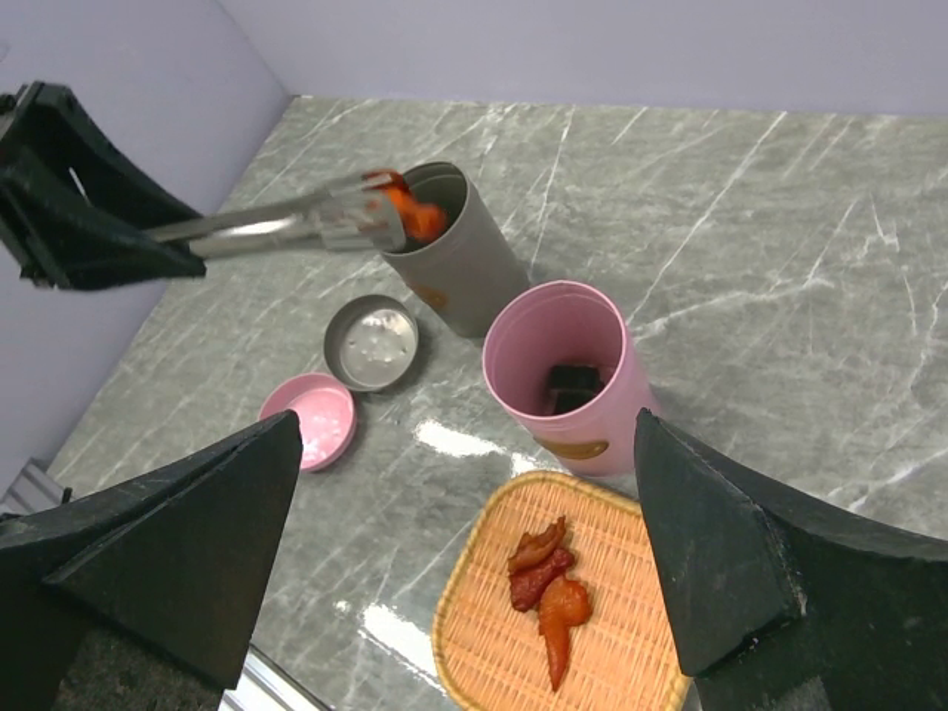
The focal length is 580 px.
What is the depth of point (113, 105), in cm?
80.8
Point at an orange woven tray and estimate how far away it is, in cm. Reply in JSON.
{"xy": [489, 645], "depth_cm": 47.0}
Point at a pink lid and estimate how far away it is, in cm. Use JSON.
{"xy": [323, 406], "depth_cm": 65.4}
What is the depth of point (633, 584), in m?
0.451
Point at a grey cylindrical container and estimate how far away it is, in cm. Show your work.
Pixel: (465, 274)
Endpoints: (409, 286), (490, 214)
Apparent size = sqrt((490 - 409)^2 + (286 - 214)^2) = 108 px
Real size: about 10.0 cm
Depth = focal length * real size / apparent size = 580 * 10.0 / 108 = 53.7 cm
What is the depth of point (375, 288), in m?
0.717
